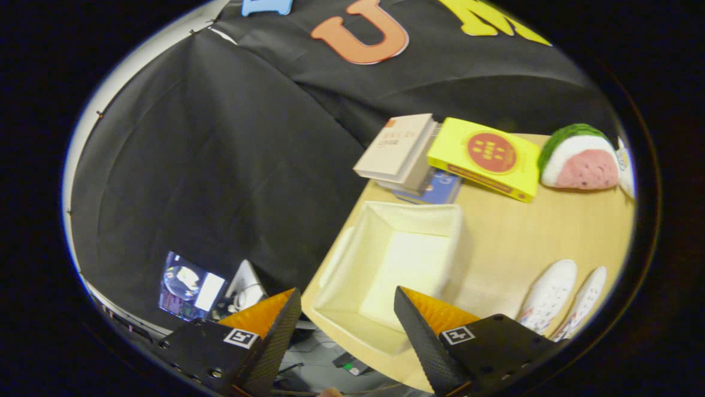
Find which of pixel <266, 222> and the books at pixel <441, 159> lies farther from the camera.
pixel <266, 222>
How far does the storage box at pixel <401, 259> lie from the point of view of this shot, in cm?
~42 centimetres
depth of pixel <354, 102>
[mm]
~699 millimetres
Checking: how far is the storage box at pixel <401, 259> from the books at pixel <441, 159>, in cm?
~28 centimetres
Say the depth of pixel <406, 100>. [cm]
~58 centimetres
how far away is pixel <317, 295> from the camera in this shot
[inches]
~12 inches
